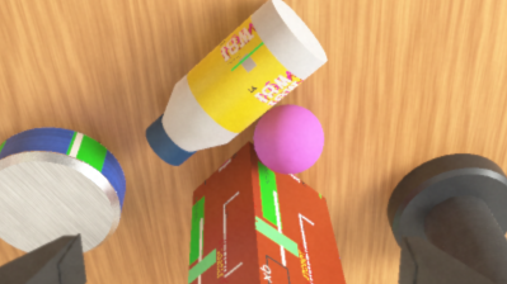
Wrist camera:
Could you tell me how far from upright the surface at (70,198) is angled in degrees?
90°.
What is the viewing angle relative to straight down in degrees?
34°.
